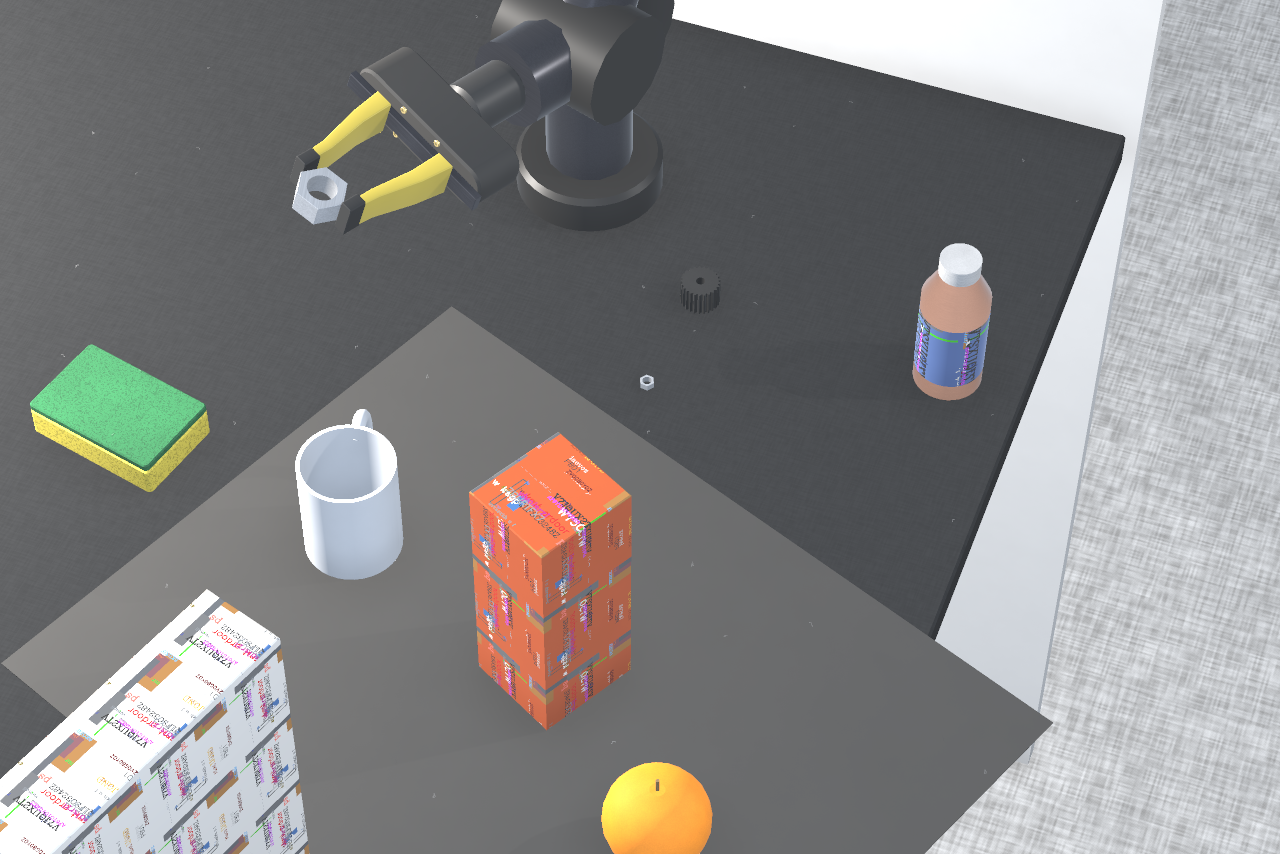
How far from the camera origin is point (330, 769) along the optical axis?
2.096m

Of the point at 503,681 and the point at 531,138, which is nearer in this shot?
the point at 503,681

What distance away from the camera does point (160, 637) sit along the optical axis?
1.797 m

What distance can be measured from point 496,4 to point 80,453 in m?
0.552

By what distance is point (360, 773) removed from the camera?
6.872 ft

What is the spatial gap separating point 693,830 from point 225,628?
1.205 ft

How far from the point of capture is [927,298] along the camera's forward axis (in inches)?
88.48

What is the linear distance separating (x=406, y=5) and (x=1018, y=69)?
49.7 centimetres

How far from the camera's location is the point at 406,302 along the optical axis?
2.364 meters

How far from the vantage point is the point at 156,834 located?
1.793 meters

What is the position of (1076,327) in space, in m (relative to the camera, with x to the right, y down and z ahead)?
(0.365, -0.083, 2.659)

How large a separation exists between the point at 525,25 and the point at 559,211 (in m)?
0.204

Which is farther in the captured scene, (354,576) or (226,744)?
(354,576)

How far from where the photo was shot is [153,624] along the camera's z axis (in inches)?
85.49

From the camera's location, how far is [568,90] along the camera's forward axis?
223.0cm

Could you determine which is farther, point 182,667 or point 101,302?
point 101,302

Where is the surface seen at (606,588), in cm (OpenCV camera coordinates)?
(-2.2, 10.4, 205.5)

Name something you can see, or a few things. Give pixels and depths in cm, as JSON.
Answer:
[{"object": "sponge", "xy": [120, 417], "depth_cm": 225.1}, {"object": "box", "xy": [552, 579], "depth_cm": 199.8}]
